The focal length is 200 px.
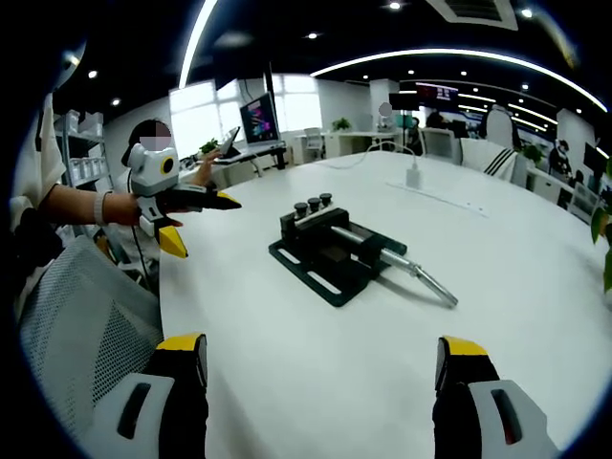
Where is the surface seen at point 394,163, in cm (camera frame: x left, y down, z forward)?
(-33.9, -35.0, 79.0)

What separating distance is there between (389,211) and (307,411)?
0.353 meters

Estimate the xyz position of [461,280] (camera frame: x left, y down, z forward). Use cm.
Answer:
(-17.7, 4.6, 20.0)

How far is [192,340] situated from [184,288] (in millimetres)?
203

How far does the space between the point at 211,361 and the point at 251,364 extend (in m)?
0.042

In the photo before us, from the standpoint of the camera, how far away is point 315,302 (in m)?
0.206

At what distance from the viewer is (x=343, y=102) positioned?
4347mm

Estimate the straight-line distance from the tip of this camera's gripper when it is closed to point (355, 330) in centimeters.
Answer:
5.9

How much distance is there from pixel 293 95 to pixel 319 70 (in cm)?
90.6

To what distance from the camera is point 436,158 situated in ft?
5.501

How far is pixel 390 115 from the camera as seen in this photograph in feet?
10.882

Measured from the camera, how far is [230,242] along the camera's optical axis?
13.10 inches

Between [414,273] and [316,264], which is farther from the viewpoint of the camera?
[316,264]

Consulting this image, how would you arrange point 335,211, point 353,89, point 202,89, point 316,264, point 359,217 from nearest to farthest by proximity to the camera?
point 316,264, point 335,211, point 359,217, point 202,89, point 353,89

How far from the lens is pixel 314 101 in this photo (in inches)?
158.57

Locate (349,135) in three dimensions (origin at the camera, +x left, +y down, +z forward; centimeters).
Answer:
(-58.5, -191.9, 320.9)

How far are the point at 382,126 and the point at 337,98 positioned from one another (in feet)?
5.430

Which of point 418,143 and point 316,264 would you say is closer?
point 316,264

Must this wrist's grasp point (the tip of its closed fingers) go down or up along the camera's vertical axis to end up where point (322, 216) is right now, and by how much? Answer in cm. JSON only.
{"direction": "up", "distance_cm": 9.8}

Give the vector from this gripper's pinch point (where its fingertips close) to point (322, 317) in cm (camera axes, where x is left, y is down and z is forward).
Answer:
(-0.2, 1.1, 6.3)

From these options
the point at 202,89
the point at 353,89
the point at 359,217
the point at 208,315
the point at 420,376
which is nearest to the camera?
the point at 420,376

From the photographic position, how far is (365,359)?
5.73 inches

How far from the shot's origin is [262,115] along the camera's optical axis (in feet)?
2.513

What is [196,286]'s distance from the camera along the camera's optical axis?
0.789 feet

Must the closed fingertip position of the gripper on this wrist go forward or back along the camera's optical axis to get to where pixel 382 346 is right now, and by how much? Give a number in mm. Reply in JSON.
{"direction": "forward", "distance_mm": 28}

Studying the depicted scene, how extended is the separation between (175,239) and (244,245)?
0.151 metres

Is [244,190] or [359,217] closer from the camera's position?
[359,217]
